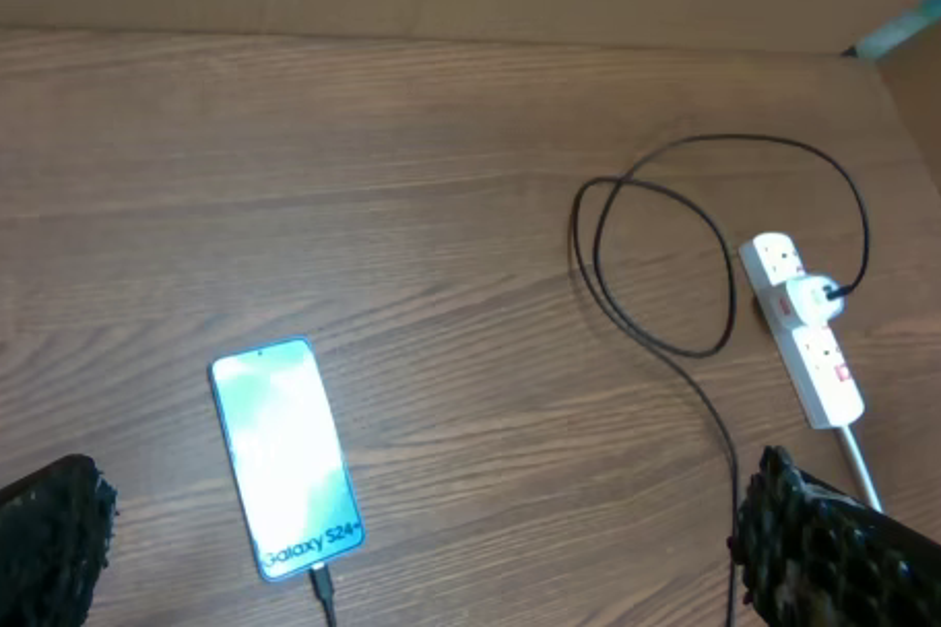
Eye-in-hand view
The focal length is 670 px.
In the gripper's forward direction, the gap from the tips to the phone measures 29.8 cm.
The horizontal offset in the image from the tool tip to the phone is 10.9 cm left.
